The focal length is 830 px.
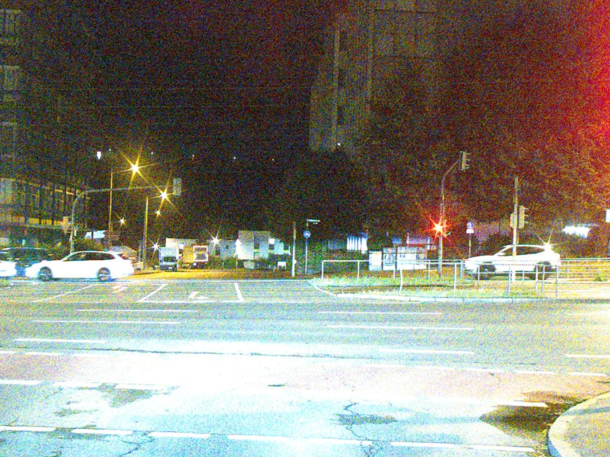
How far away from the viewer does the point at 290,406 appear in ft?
27.2

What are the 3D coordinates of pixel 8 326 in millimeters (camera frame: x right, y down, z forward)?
(-5744, 1809, 15862)

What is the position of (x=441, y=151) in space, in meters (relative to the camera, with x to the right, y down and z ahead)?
(8.51, -4.63, 51.98)

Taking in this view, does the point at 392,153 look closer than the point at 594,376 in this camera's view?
No

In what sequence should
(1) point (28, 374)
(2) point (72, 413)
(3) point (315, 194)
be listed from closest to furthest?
(2) point (72, 413), (1) point (28, 374), (3) point (315, 194)

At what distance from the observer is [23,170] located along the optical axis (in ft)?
190

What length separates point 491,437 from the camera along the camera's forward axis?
7.12 metres

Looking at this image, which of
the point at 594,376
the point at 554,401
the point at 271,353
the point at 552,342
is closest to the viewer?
the point at 554,401

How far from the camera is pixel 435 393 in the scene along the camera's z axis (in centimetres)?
945

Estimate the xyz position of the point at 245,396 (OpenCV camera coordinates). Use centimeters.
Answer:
(-64, 172, 878)

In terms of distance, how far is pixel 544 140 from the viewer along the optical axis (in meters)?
53.6

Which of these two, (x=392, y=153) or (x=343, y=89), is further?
(x=343, y=89)

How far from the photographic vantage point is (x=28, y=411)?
7.56 meters

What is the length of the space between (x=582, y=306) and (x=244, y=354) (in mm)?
12502

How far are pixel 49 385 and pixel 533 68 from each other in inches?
2028

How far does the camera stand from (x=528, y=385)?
1018cm

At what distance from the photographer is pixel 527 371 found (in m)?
11.3

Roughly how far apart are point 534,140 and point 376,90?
14955mm

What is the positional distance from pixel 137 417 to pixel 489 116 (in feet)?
161

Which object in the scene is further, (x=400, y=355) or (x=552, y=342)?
(x=552, y=342)

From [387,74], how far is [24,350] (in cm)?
5429

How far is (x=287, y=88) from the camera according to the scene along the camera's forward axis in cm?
2747

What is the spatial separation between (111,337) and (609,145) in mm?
42579
